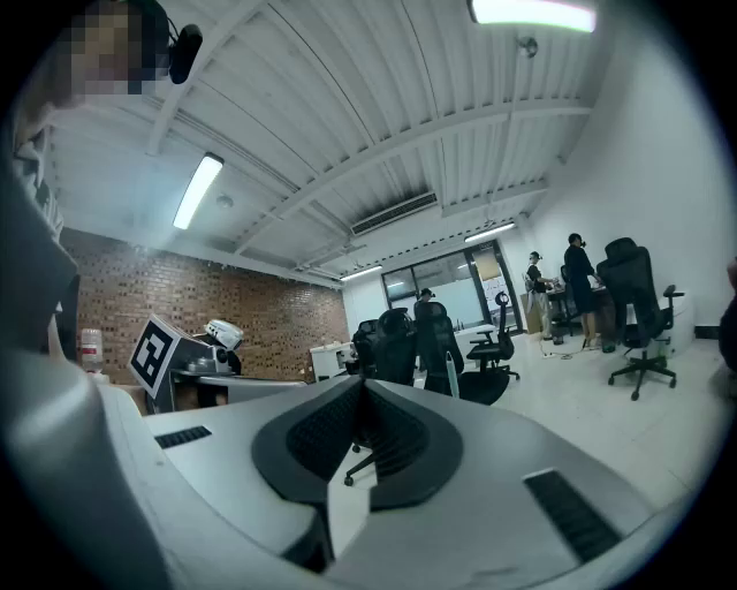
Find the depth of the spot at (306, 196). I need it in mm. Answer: About 1898 mm
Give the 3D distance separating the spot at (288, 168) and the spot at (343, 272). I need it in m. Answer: About 3.533 m
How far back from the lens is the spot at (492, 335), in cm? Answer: About 243.7 cm
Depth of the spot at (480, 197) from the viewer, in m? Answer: About 2.630 m
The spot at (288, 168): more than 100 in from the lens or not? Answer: No
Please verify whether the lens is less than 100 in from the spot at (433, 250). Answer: No
